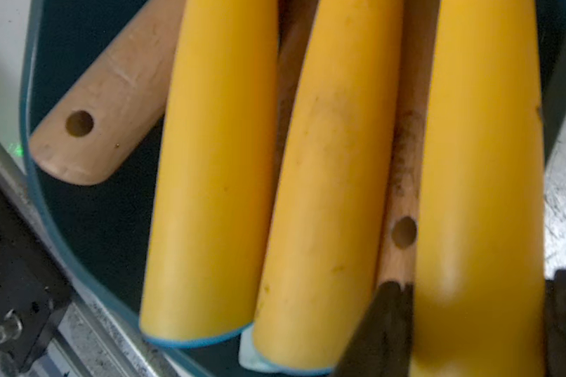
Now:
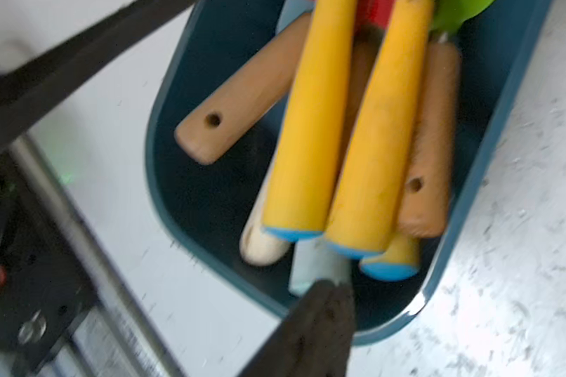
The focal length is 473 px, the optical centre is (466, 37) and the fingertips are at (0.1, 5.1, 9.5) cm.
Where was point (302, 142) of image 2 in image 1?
[190, 185]
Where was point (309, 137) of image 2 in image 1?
[201, 174]
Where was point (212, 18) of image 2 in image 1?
out of view
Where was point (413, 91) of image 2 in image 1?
[385, 66]
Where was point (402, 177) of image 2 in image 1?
[379, 223]
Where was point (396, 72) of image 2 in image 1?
[348, 38]
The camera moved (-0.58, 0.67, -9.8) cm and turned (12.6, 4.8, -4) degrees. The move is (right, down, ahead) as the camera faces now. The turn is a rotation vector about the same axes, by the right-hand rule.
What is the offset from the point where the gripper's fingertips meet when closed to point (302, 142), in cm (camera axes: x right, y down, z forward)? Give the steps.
Match in image 1: (190, 185)
Lens distortion: small
With the camera's turn undone = (190, 185) rotated by (-12.6, -4.8, 4) degrees = (87, 298)
Parallax in x = 87 - 302 = -215 px
Pixels from centre = 87 - 466 = -379 px
Depth = (focal length * move right - pixels from centre * move ahead) / parallax = (473 * (-0.58) - (-379) * (-9.8)) / (-215) = (-274.34 - 3714.2) / (-215) = -3988.54 / (-215) = 18.6 cm
Right of the camera ≈ -6.4 cm
Down from the camera ≈ 3.8 cm
Offset = (right, down, depth) - fingertips = (-6.4, 3.8, 18.6) - (0.1, 5.1, 9.5) = (-6.5, -1.3, 9.1) cm
Between the fingers? no
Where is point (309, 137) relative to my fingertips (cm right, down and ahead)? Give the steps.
Match in image 1: (201, 174)
Lens distortion: small
With the camera's turn undone = (201, 174) rotated by (-12.6, -4.8, 4) degrees = (103, 284)
Parallax in x = 103 - 309 = -206 px
Pixels from centre = 103 - 466 = -363 px
Depth = (focal length * move right - pixels from centre * move ahead) / parallax = (473 * (-0.58) - (-363) * (-9.8)) / (-206) = (-274.34 - 3557.4) / (-206) = -3831.74 / (-206) = 18.6 cm
Right of the camera ≈ -6.2 cm
Down from the camera ≈ 3.7 cm
Offset = (right, down, depth) - fingertips = (-6.2, 3.7, 18.6) - (0.1, 5.1, 9.5) = (-6.3, -1.4, 9.1) cm
Between the fingers? no
